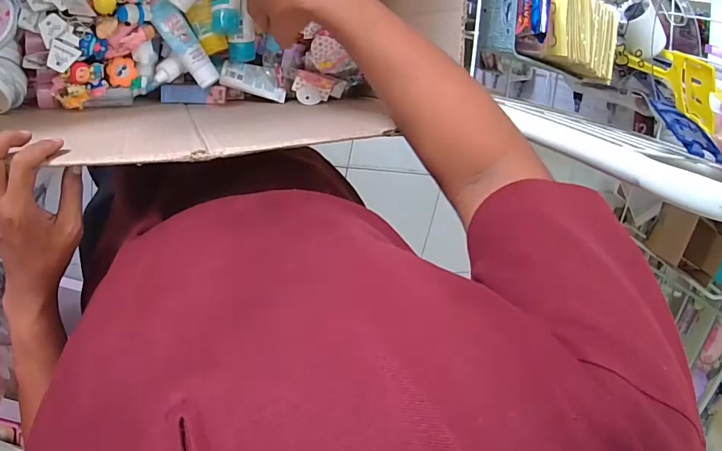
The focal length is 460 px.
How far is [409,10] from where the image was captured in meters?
0.513

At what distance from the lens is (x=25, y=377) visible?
318 millimetres

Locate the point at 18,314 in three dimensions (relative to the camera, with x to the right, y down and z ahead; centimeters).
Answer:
(-28.6, 8.8, 31.4)

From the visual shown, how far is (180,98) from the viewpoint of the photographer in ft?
1.789

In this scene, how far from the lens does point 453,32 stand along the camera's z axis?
0.441m

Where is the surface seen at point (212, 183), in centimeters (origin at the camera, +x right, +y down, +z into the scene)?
(-13.5, -3.8, 40.3)

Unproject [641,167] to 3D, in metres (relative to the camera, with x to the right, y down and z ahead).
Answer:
(0.207, -0.032, 0.288)

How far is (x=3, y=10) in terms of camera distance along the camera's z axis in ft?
1.184

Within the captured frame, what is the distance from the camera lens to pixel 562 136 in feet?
1.152

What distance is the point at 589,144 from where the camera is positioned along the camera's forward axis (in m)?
0.325

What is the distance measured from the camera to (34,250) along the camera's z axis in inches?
12.16

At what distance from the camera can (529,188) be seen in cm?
31.1
